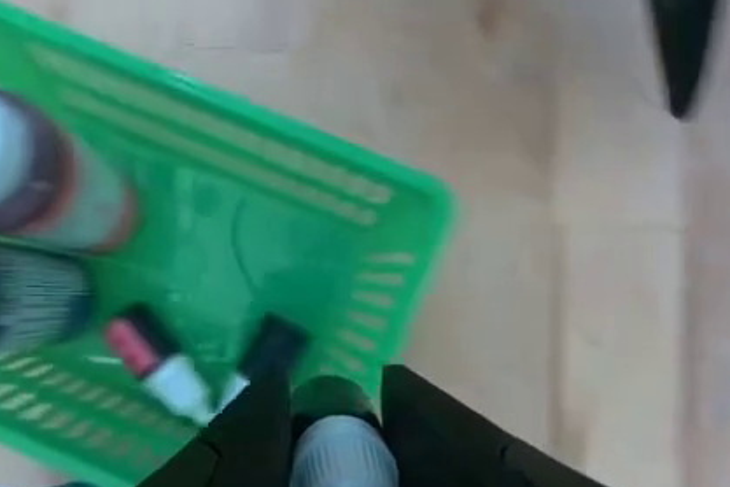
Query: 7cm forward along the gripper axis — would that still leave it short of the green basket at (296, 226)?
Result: yep
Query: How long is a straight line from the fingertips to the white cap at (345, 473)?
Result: 2.9cm
